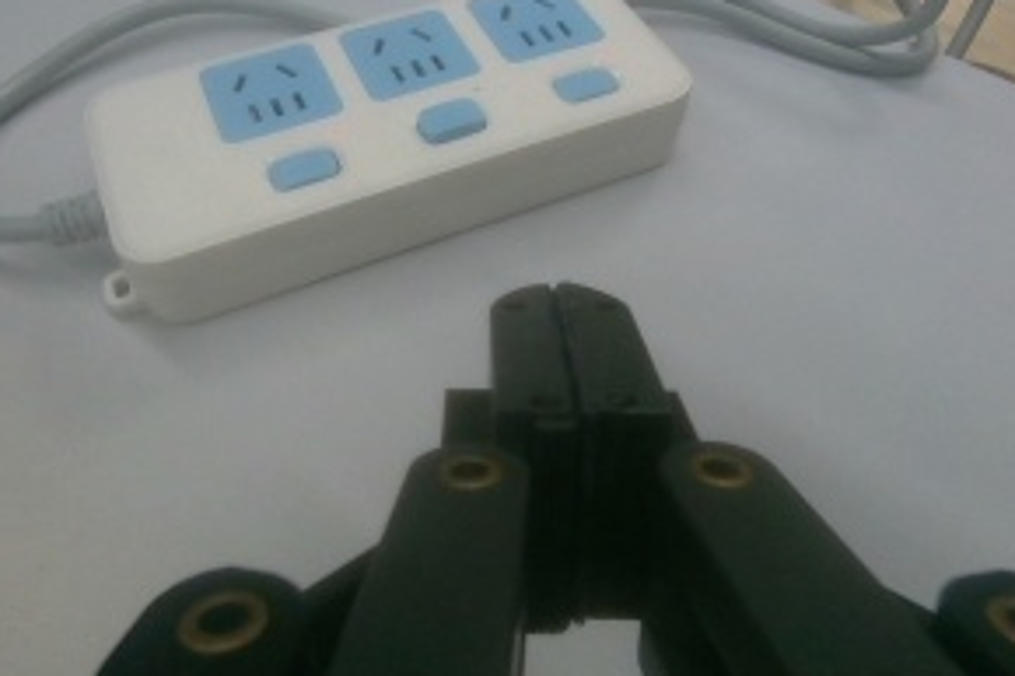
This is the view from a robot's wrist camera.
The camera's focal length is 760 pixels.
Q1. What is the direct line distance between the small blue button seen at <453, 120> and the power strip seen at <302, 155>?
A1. 4.2 centimeters

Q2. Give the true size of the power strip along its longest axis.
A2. 16.7 centimeters

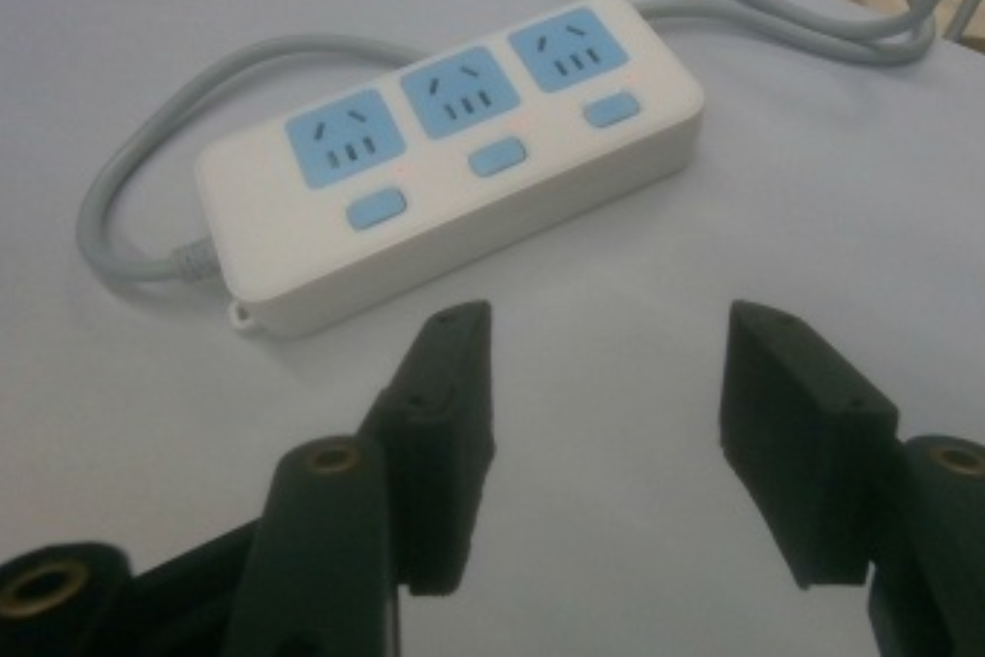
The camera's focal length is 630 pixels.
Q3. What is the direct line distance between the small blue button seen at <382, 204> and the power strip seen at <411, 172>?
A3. 1.5 centimeters

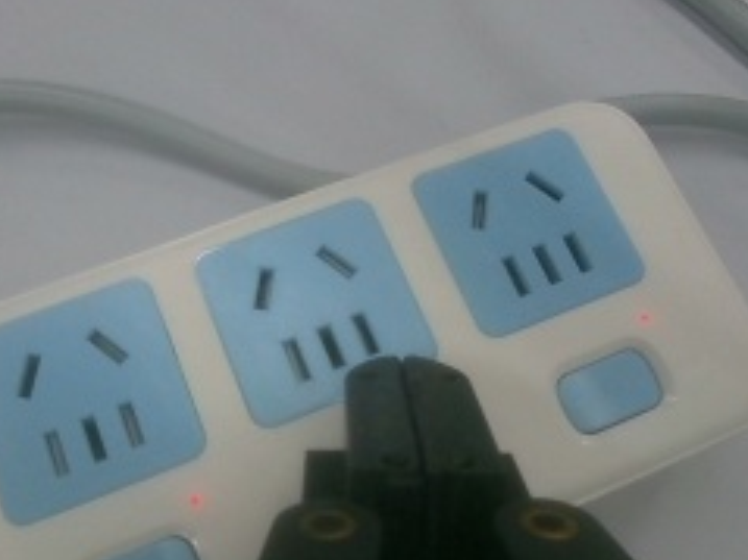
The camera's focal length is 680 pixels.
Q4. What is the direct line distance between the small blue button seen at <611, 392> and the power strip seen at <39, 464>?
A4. 9.8 centimeters

